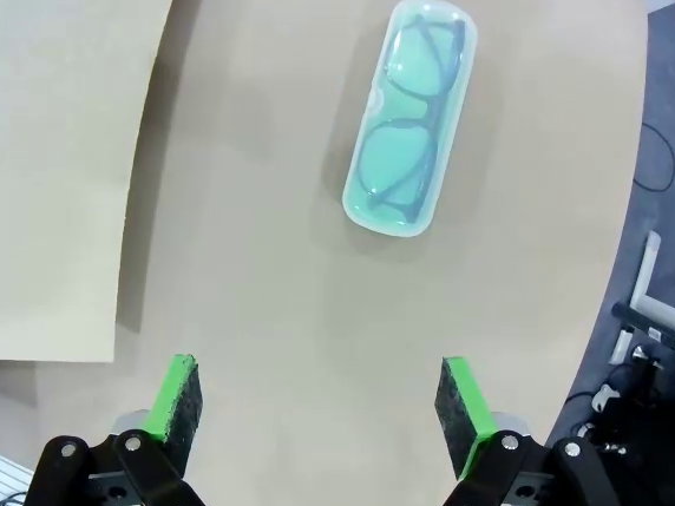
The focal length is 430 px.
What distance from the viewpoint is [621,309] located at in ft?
3.970

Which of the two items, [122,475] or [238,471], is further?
[238,471]

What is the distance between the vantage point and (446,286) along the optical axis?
0.310 metres

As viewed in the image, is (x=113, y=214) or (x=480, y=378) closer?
(x=113, y=214)

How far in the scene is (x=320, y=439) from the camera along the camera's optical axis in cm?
32.7

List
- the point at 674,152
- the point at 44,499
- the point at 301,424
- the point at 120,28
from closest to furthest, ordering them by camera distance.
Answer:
the point at 44,499
the point at 120,28
the point at 301,424
the point at 674,152

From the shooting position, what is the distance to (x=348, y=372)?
317 millimetres

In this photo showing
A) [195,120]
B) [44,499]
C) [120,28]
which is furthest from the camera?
[195,120]

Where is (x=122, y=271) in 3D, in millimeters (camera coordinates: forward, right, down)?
(289, -160, 14)

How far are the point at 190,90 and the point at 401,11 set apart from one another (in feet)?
0.505

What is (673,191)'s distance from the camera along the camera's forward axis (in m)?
1.186

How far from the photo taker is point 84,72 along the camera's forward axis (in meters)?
0.211

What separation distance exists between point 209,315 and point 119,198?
107 mm

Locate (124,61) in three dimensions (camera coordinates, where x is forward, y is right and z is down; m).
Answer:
(0.222, -0.131, -0.118)

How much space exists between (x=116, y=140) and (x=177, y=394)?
18.9 cm

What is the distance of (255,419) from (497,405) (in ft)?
0.667

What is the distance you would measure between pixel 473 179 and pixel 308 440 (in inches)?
9.52

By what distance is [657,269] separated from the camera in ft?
4.071

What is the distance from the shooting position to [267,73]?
0.273 meters

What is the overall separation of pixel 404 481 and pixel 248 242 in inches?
9.82

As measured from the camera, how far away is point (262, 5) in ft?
0.861

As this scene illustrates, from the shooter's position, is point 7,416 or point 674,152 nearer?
point 7,416

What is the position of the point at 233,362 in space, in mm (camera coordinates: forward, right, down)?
(309, -79, 83)
